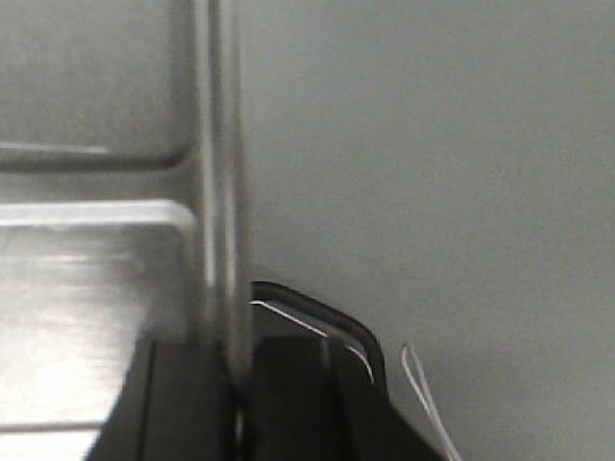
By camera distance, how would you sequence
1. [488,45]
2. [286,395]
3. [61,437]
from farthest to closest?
[488,45] > [61,437] > [286,395]

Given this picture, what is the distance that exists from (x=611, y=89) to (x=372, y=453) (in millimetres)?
1007

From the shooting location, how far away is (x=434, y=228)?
1013 mm

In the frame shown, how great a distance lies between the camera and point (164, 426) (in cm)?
9.3

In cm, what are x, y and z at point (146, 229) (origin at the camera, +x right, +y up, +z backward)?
(-3.3, 0.0, -15.7)

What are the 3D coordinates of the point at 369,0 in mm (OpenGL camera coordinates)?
(74, 274, -931)

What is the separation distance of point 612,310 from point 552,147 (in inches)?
8.34

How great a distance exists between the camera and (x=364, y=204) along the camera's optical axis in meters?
0.988

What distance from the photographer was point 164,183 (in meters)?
0.153

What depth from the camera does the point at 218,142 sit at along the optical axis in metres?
0.128

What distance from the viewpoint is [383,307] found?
1.034 metres

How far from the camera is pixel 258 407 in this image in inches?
3.91

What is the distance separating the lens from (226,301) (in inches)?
4.89

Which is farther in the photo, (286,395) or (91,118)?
(91,118)

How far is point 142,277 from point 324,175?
0.837 meters

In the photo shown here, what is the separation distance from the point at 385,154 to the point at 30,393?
2.720 ft

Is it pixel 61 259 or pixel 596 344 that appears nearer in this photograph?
pixel 61 259

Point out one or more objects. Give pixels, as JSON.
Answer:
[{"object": "thin white wire", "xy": [429, 414]}]
